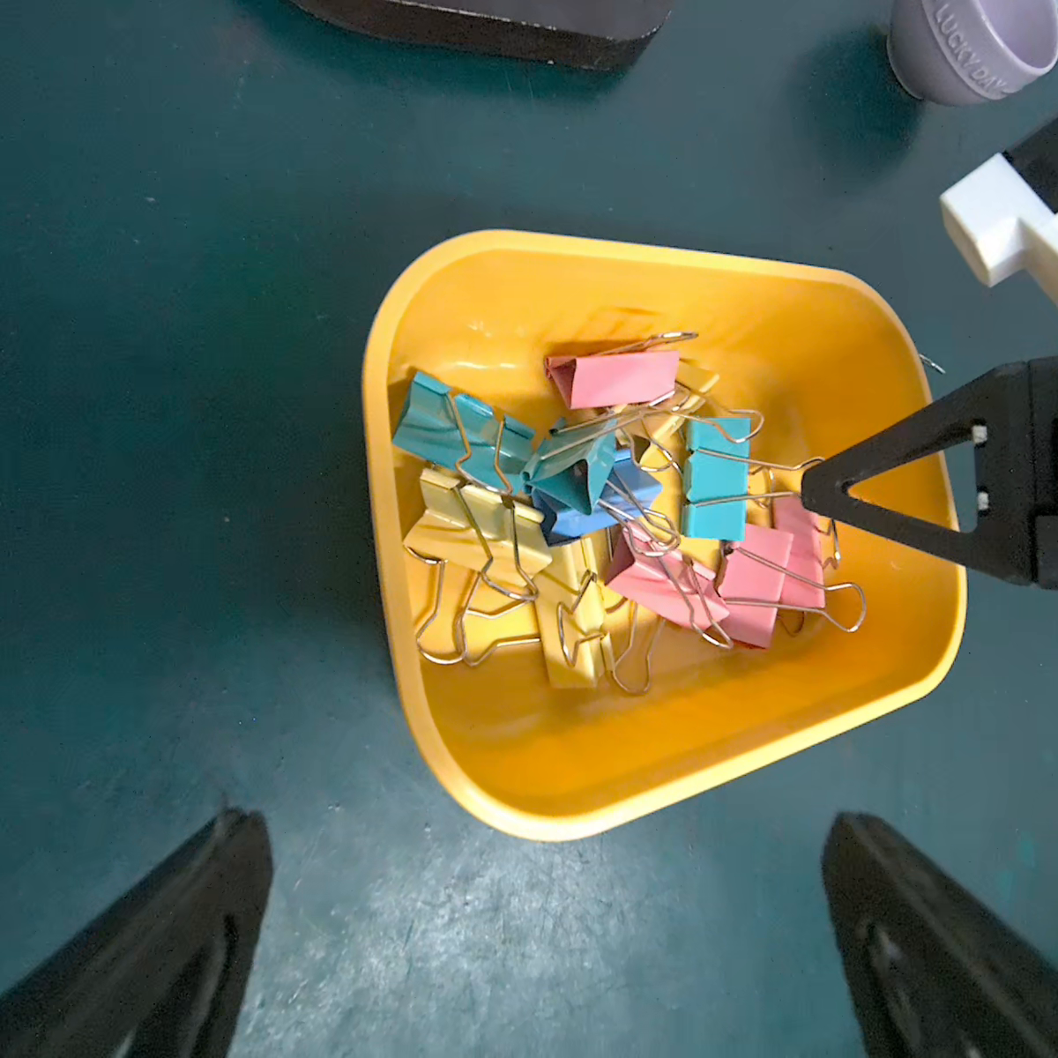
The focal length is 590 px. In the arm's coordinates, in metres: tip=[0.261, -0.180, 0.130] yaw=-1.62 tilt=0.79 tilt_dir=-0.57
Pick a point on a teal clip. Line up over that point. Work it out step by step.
Teal clip: pixel (713, 478)
Where the gripper would land: (446, 776)
Offset right in the picture ≈ 0.130 m
Offset up in the picture ≈ 0.094 m
Picture right, in the arm's axes = (cos(yaw), sin(yaw)) = (cos(-1.62), sin(-1.62)) = (-0.049, -0.999)
Picture up, in the arm's axes = (-sin(yaw), cos(yaw)) = (0.999, -0.049)
Move = offset right × picture right + offset up × picture up = 0.130 × (-0.049, -0.999) + 0.094 × (0.999, -0.049) = (0.088, -0.134) m
Target = tip + move = (0.261, -0.180) + (0.088, -0.134) = (0.349, -0.314) m
Length of the move = √(0.088² + (-0.134)²) = 0.160 m
Lined up to begin with (within 0.02 m)? 0.160 ≥ 0.02, so no
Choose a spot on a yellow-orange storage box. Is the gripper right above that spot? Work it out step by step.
Yellow-orange storage box: pixel (628, 778)
Where the gripper would land: (446, 776)
Offset right in the picture ≈ 0.060 m
Offset up in the picture ≈ -0.008 m
Picture right, in the arm's axes = (cos(yaw), sin(yaw)) = (cos(-1.62), sin(-1.62)) = (-0.049, -0.999)
Picture up, in the arm's axes = (-sin(yaw), cos(yaw)) = (0.999, -0.049)
Move = offset right × picture right + offset up × picture up = 0.060 × (-0.049, -0.999) + (-0.008) × (0.999, -0.049) = (-0.011, -0.060) m
Target = tip + move = (0.261, -0.180) + (-0.011, -0.060) = (0.250, -0.240) m
Length of the move = √((-0.011)² + (-0.060)²) = 0.061 m
Lined up (within 0.02 m)? 0.061 ≥ 0.02, so no
